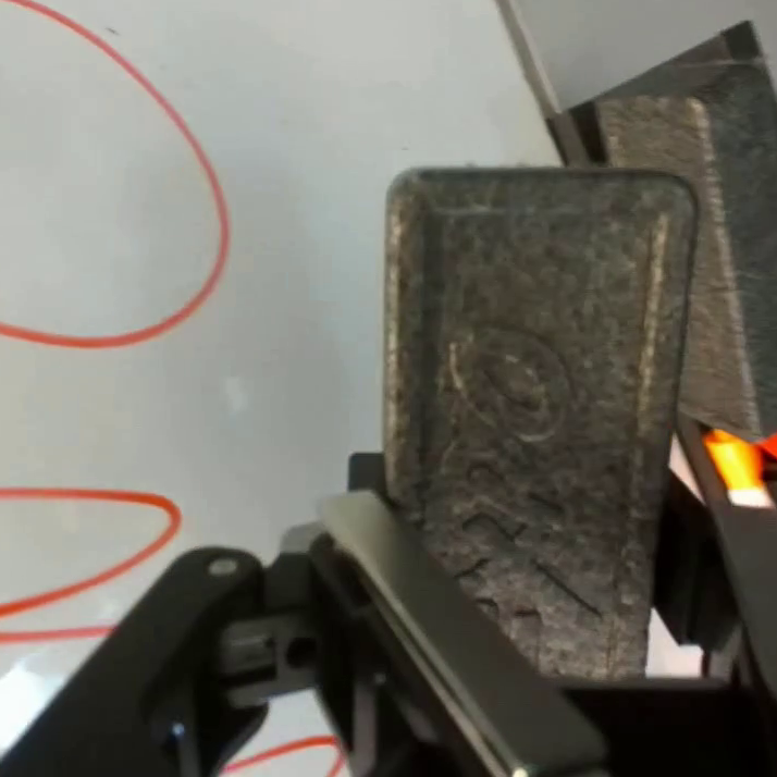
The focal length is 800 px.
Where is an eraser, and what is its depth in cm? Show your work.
Pixel: (532, 374)
Edges: (384, 419), (670, 425)
Span in pixels = sqrt((670 - 384)**2 + (425 - 419)**2) = 286 px
Actual span ~ 4.9 cm
Distance from the camera = focal length * actual span / span in pixels = 800 * 4.9 / 286 = 13.7 cm
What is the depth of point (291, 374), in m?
0.251
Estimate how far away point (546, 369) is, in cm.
13.5
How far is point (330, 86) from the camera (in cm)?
26.5
